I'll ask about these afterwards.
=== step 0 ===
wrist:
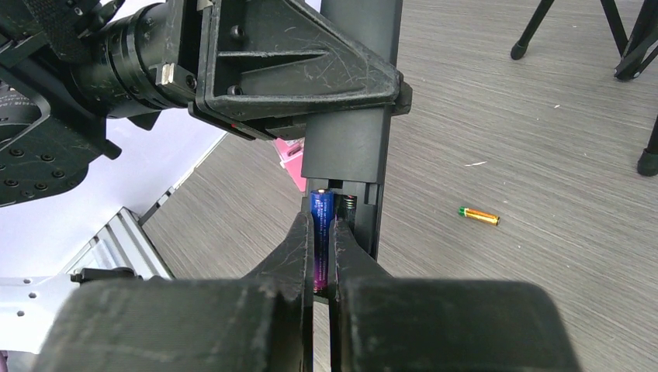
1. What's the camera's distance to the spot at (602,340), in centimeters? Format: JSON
{"value_cm": 28.3}
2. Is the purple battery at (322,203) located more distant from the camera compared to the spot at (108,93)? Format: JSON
{"value": false}
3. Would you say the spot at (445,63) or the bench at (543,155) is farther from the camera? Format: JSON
{"value": "spot at (445,63)"}
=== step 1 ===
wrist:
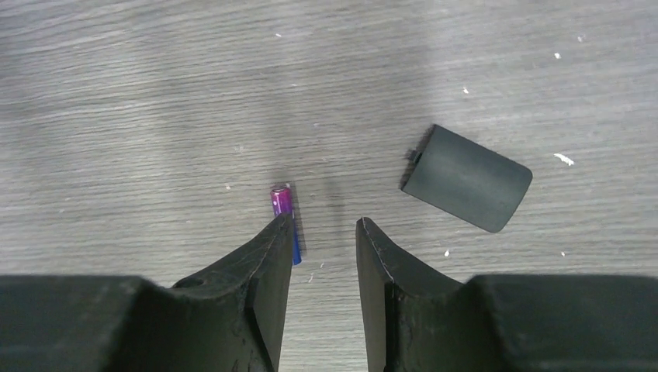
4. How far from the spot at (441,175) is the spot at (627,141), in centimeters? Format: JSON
{"value_cm": 9.2}
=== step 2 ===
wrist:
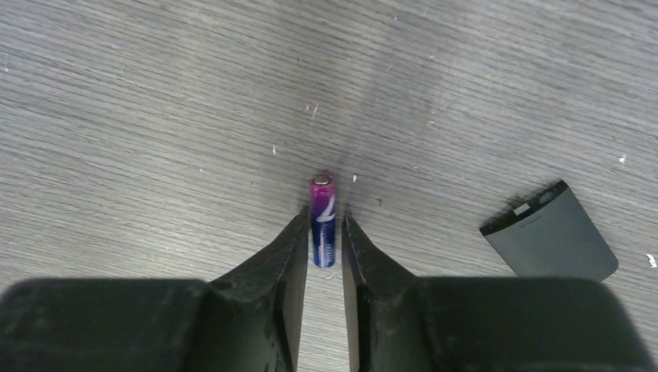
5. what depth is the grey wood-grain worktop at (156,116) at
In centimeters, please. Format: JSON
{"value_cm": 12.9}
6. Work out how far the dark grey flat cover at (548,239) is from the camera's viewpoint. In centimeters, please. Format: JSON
{"value_cm": 14.0}
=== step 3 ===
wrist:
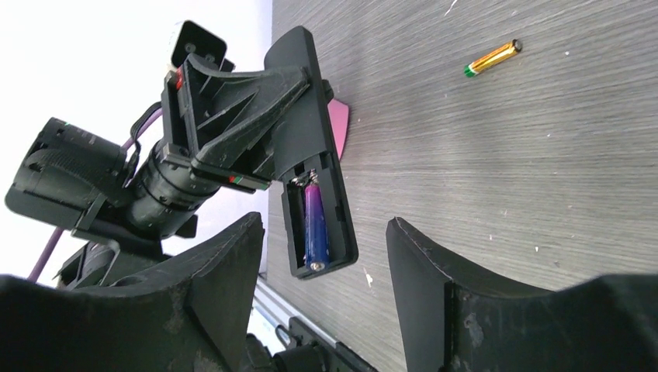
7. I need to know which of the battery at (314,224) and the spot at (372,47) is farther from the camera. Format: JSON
{"value": "spot at (372,47)"}
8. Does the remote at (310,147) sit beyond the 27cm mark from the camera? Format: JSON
{"value": false}
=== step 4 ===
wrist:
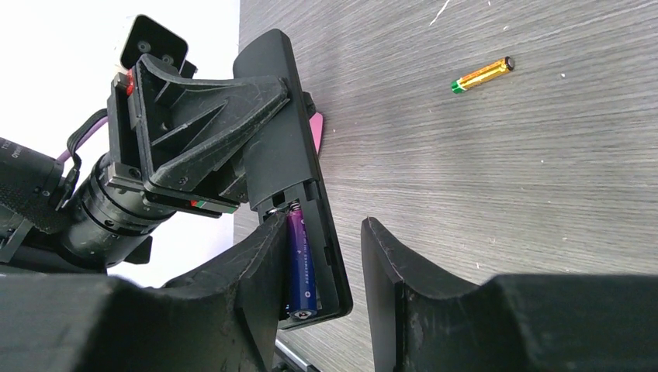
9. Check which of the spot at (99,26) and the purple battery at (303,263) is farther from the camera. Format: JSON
{"value": "spot at (99,26)"}
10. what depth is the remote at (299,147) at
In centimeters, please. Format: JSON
{"value_cm": 14.8}
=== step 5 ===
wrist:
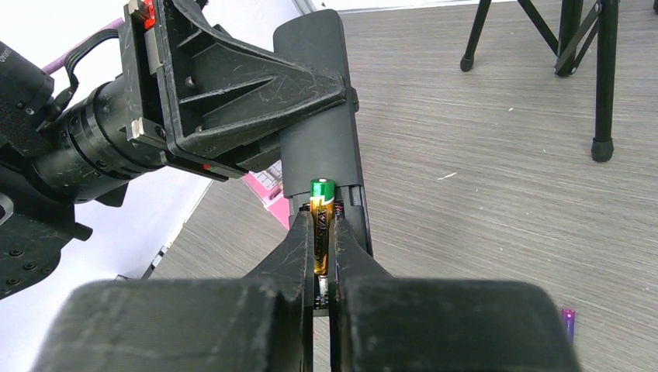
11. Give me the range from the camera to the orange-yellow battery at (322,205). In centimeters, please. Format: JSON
{"value_cm": 13.8}
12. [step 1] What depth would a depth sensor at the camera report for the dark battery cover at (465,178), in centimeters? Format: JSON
{"value_cm": 16.7}
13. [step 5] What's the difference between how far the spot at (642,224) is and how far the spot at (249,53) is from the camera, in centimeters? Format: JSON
{"value_cm": 14.5}
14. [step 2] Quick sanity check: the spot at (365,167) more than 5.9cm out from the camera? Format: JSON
{"value": true}
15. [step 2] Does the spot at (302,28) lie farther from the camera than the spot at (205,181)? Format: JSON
{"value": false}
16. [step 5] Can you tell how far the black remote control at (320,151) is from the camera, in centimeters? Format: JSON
{"value_cm": 15.6}
